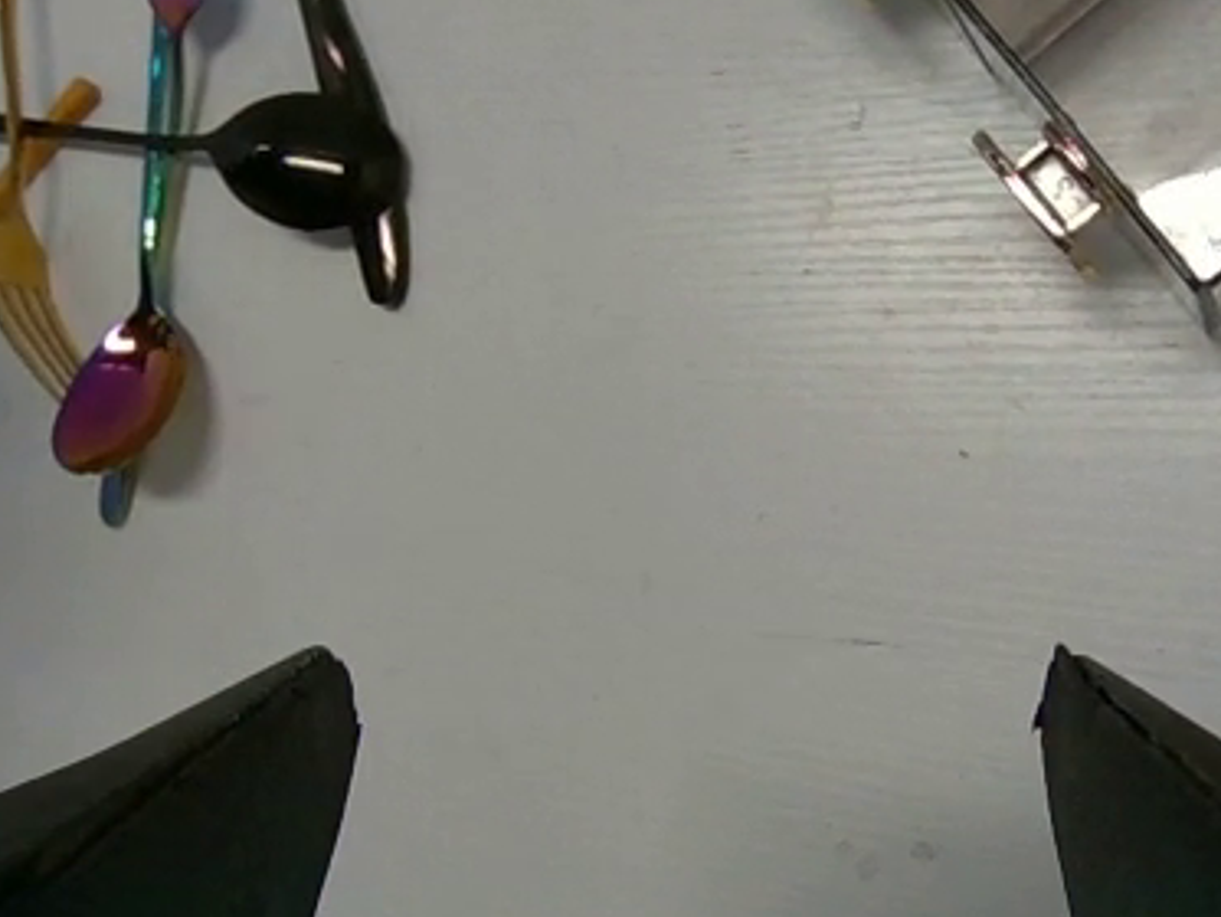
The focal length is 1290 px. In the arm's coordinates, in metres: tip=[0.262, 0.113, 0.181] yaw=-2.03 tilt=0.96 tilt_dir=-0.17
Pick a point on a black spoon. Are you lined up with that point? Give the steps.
Black spoon: pixel (309, 158)
Going straight down, the gripper lands at: (989, 617)
Offset right in the picture: about -0.185 m
Offset up in the picture: about 0.122 m
Picture right, in the arm's axes = (cos(yaw), sin(yaw)) = (cos(-2.03), sin(-2.03)) = (-0.443, -0.896)
Picture up, in the arm's axes = (-sin(yaw), cos(yaw)) = (0.896, -0.443)
Move = offset right * picture right + offset up * picture up = -0.185 * (-0.443, -0.896) + 0.122 * (0.896, -0.443) = (0.191, 0.112) m
Target = tip + move = (0.262, 0.113) + (0.191, 0.112) = (0.453, 0.225) m
Length of the move = sqrt(0.191^2 + 0.112^2) = 0.221 m
Lined up (within 0.02 m)? 0.221 >= 0.02, so no
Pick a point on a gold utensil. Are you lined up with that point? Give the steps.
Gold utensil: pixel (11, 270)
Going straight down, the gripper lands at: (989, 617)
Offset right in the picture: about -0.318 m
Offset up in the picture: about 0.105 m
Picture right, in the arm's axes = (cos(yaw), sin(yaw)) = (cos(-2.03), sin(-2.03)) = (-0.443, -0.896)
Picture up, in the arm's axes = (-sin(yaw), cos(yaw)) = (0.896, -0.443)
Move = offset right * picture right + offset up * picture up = -0.318 * (-0.443, -0.896) + 0.105 * (0.896, -0.443) = (0.235, 0.238) m
Target = tip + move = (0.262, 0.113) + (0.235, 0.238) = (0.497, 0.351) m
Length of the move = sqrt(0.235^2 + 0.238^2) = 0.334 m
Lined up (within 0.02 m)? 0.334 >= 0.02, so no
